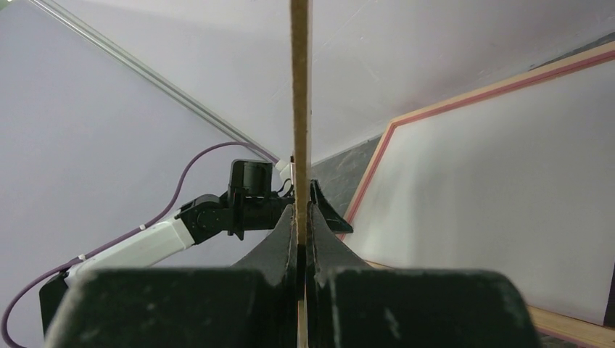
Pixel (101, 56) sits 36 in from the camera.
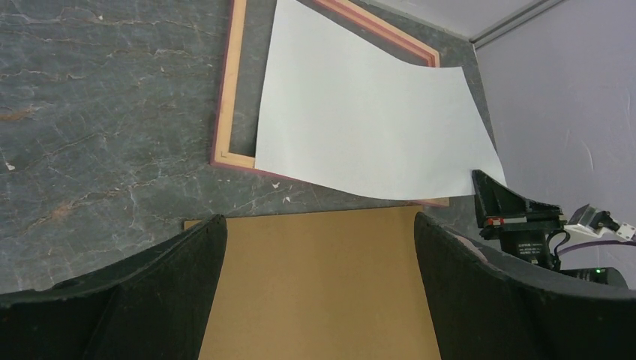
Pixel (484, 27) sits 32 in from the camera.
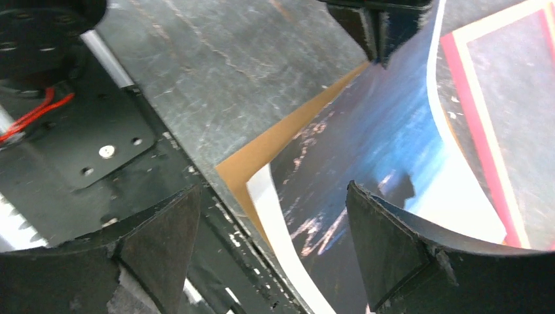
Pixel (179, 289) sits 5 in from the camera.
